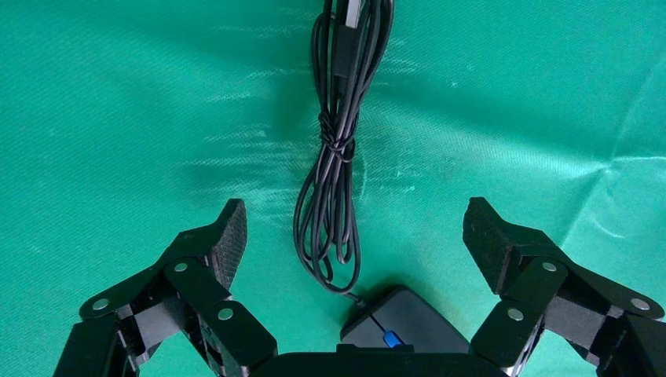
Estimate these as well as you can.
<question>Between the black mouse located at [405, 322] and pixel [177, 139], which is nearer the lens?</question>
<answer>Looks like pixel [177, 139].</answer>
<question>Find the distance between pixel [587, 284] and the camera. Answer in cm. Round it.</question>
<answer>Somewhere near 9 cm.</answer>
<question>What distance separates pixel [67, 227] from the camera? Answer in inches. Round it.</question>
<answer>6 in, roughly.</answer>
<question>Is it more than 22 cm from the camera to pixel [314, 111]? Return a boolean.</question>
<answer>false</answer>
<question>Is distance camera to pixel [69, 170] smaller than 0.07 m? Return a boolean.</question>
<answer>false</answer>
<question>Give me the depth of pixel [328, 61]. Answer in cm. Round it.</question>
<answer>I'd estimate 14 cm.</answer>
